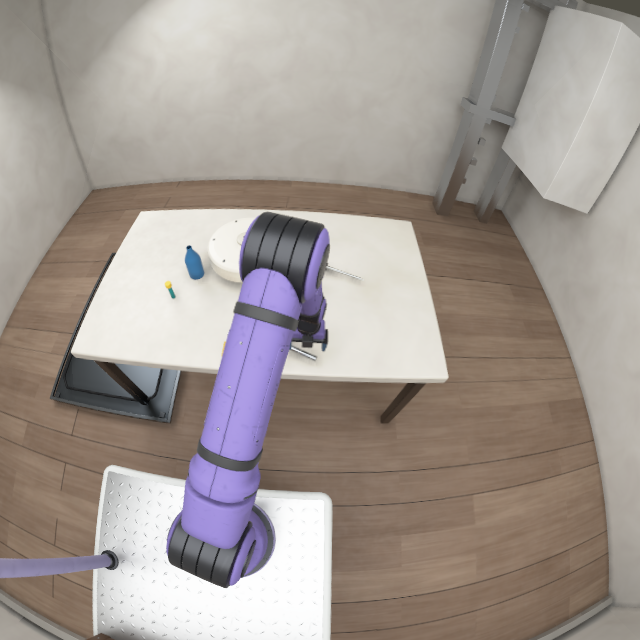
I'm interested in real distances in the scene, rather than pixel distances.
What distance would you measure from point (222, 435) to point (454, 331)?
2.037 meters

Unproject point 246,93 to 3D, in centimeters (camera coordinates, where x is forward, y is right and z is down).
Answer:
(220.4, -63.3, -195.0)

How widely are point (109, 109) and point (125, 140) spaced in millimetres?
393

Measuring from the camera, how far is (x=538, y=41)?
1493mm

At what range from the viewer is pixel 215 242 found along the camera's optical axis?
4.142 ft

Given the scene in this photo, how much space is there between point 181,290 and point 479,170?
9.975 ft

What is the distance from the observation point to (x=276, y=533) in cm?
58.4

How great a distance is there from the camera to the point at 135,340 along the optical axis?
1.072m

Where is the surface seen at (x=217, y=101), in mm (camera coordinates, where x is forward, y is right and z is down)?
(2243, -904, -1928)

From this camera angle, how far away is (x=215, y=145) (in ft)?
8.594

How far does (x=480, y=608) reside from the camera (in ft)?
3.501

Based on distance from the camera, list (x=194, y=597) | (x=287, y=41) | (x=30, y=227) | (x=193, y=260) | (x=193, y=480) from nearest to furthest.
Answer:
1. (x=193, y=480)
2. (x=194, y=597)
3. (x=193, y=260)
4. (x=287, y=41)
5. (x=30, y=227)

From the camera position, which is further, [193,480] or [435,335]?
[435,335]

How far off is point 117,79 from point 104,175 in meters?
1.174

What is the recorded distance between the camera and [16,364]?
5.316 feet

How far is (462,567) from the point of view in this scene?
122.6 cm

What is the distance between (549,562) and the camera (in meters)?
1.178

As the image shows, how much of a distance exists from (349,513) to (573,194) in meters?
2.585

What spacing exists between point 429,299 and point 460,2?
2.464 m

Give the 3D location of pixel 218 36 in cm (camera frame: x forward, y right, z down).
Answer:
(173.5, -81.4, -227.3)

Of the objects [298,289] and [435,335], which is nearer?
[298,289]

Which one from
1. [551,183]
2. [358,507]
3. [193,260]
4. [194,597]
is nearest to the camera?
[194,597]

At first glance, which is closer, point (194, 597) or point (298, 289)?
point (298, 289)
